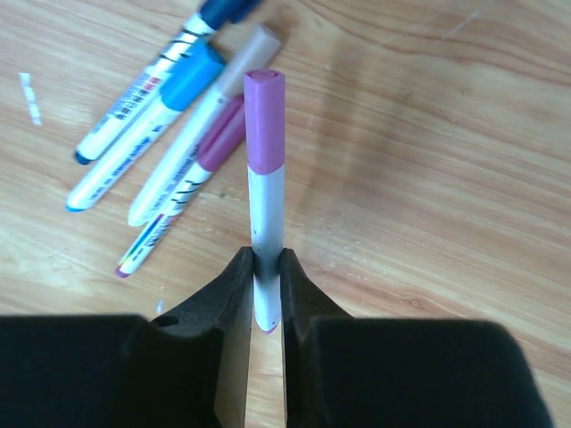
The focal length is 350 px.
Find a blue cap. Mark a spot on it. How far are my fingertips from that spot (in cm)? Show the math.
Where the fingertips would meet: at (267, 257), depth ≈ 14.9 cm
Blue cap: at (199, 66), depth ≈ 14.2 cm
Forward = object depth - fingertip depth = 14.2 - 14.9 = -0.7 cm
Right of the fingertips ≈ -2.8 cm
Down from the fingertips ≈ -7.9 cm
Distance = √(forward² + right² + down²) = √((-0.7)² + (-2.8)² + (-7.9)²) = 8.4 cm
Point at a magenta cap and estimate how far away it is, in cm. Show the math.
Position in the image: (264, 85)
Edges: (264, 69), (264, 174)
Apparent size = 174 - 69 = 105 px
Actual size ≈ 3.1 cm
Depth = focal length × actual size / apparent size = 350 × 3.1 / 105 = 10.3 cm
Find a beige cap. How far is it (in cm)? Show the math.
Position in the image: (259, 49)
Edges: (225, 95), (271, 31)
Apparent size = √((271 - 225)² + (95 - 31)²) = 79 px
Actual size ≈ 3.1 cm
Depth = focal length × actual size / apparent size = 350 × 3.1 / 79 = 13.7 cm
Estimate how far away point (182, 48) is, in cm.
14.0
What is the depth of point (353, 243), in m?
0.184
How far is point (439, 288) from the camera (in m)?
0.189
